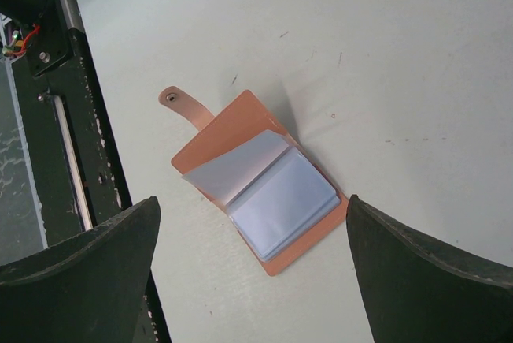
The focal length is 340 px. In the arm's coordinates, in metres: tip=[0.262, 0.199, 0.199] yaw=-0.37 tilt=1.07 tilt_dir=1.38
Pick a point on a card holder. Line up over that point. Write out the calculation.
Card holder: at (241, 162)
Going straight down, the gripper lands at: (312, 213)
Error right in the image ≈ -0.067 m
Error up in the image ≈ 0.051 m
Image right, in the arm's axes = (cos(yaw), sin(yaw)) = (cos(-0.37), sin(-0.37)) = (0.932, -0.362)
Image up, in the arm's axes = (-sin(yaw), cos(yaw)) = (0.362, 0.932)
Move = error right × image right + error up × image up = -0.067 × (0.932, -0.362) + 0.051 × (0.362, 0.932) = (-0.044, 0.072) m
Target = tip + move = (0.262, 0.199) + (-0.044, 0.072) = (0.218, 0.271) m
Distance to move = √((-0.044)² + 0.072²) = 0.084 m
Lined up before the move (within 0.02 m)? 0.084 ≥ 0.02, so no
